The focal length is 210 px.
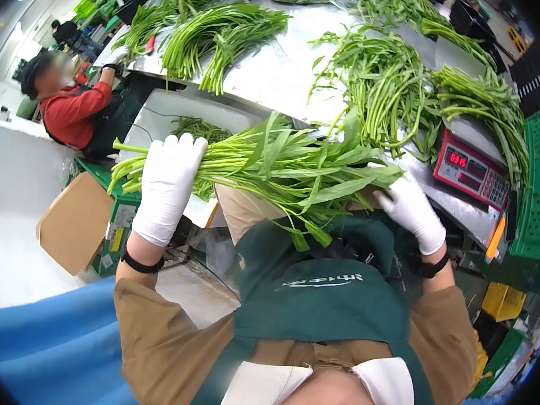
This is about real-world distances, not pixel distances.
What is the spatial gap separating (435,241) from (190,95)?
39.04 inches

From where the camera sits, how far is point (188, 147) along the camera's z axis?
27.2cm

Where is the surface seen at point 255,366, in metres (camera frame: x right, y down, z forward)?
(-0.013, 0.162, 0.157)

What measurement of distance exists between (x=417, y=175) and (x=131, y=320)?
62.1 cm

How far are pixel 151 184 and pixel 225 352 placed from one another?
228 millimetres

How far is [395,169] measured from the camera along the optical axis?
311mm

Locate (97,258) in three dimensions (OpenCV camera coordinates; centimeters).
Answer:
(-73.0, 24.4, 63.1)

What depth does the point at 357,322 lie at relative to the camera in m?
0.218

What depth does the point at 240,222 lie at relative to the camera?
53.9 centimetres

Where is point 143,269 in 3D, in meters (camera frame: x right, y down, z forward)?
(-0.199, 0.107, 0.272)

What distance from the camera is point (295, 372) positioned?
0.470 feet

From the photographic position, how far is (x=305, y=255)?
1.477ft

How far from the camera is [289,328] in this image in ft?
0.738

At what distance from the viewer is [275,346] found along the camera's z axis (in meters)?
0.199

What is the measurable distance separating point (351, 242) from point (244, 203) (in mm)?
287

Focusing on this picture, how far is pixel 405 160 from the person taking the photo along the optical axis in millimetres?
401
